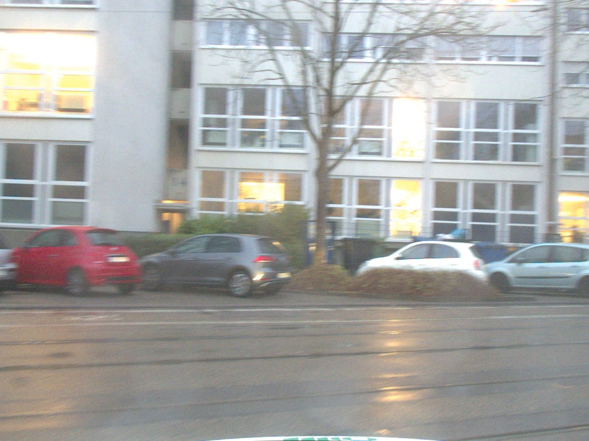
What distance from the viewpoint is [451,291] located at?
1519 cm

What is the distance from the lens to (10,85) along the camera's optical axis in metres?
24.5

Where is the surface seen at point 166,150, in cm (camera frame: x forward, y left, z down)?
(2824, 610, -319)

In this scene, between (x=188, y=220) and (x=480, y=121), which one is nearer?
(x=188, y=220)

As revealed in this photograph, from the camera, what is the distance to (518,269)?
18447 mm

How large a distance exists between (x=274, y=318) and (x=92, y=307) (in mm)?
3565

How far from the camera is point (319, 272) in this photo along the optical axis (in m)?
16.5

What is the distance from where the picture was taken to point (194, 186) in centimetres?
2751

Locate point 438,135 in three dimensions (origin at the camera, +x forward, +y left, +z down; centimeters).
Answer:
(2890, -702, -395)

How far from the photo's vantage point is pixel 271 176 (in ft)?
89.7

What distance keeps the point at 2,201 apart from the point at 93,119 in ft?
14.1

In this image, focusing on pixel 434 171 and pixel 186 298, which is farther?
pixel 434 171

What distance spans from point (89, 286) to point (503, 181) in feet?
69.6

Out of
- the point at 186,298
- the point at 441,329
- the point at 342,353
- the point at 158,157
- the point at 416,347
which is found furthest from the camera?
the point at 158,157

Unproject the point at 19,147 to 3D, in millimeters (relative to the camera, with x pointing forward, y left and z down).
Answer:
(23446, 10806, -2737)

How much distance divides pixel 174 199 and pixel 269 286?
14.3 meters

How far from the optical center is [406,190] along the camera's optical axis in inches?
1203

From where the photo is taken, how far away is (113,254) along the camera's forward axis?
13.3 metres

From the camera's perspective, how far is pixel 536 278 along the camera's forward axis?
59.8 feet

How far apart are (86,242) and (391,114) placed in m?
18.8

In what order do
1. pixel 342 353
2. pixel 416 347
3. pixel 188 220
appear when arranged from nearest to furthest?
pixel 342 353 → pixel 416 347 → pixel 188 220

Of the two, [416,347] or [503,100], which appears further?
[503,100]

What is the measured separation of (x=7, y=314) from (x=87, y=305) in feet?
5.00
